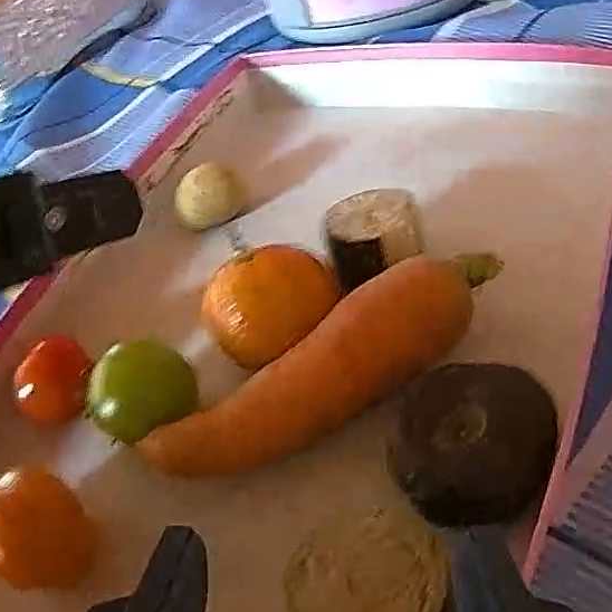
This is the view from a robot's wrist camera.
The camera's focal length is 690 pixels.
After rotating the image 360 degrees, does the carrot appear to the left of the small pale round fruit @ (209, 191)?
No.
Counting the carrot and the red tomato @ (51, 376), how many lie further left in the image than the red tomato @ (51, 376): one or none?
None.
If you covered the half of the photo that doesn't show the green tomato @ (141, 390), which half would stay visible, left or right?
Left.
